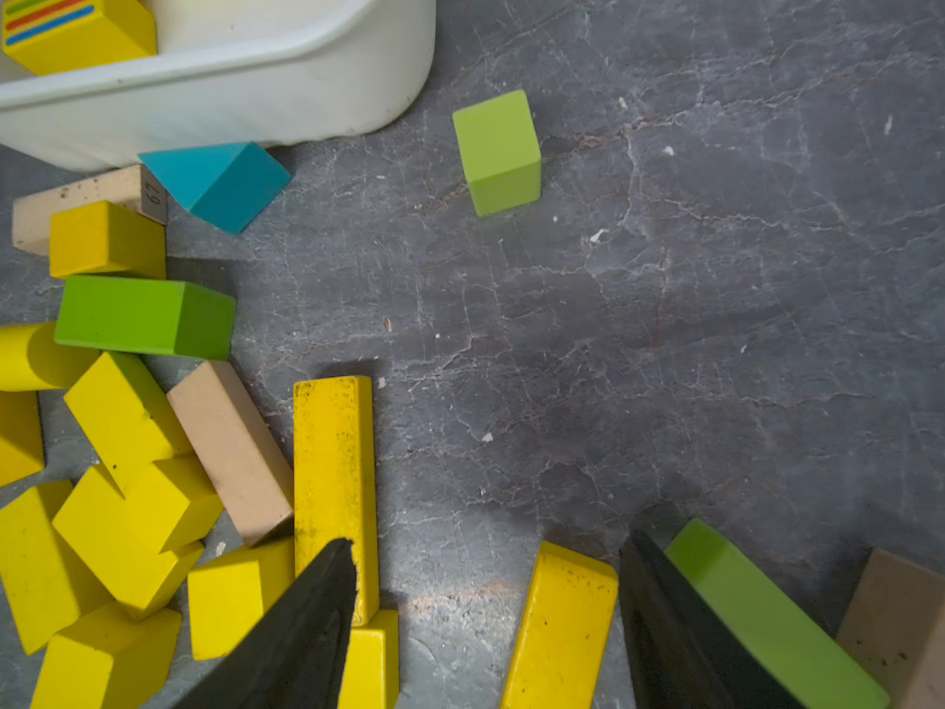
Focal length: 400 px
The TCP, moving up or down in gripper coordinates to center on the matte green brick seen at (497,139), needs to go 8 cm up.
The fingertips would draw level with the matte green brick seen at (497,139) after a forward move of 11 cm.
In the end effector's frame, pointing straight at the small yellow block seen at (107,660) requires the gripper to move down.
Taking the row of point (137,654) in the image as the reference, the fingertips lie above it.
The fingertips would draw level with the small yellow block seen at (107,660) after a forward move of 2 cm.
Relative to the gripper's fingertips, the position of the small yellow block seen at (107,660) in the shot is lower.
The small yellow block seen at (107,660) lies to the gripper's left.
